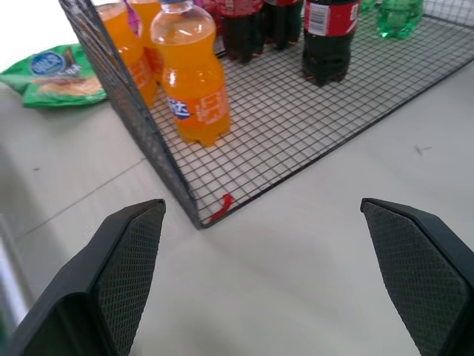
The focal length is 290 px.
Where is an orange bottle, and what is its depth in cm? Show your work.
Position in the image: (196, 74)
Edge pixels: (162, 78), (222, 67)
Span in the image = √((222 − 162)² + (78 − 67)²) = 61 px
Physical span ≈ 5.8 cm
Depth = focal length × physical span / span in the image = 290 × 5.8 / 61 = 27.6 cm
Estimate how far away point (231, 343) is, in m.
0.19
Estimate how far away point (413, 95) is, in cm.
33.8
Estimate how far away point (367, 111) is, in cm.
33.0
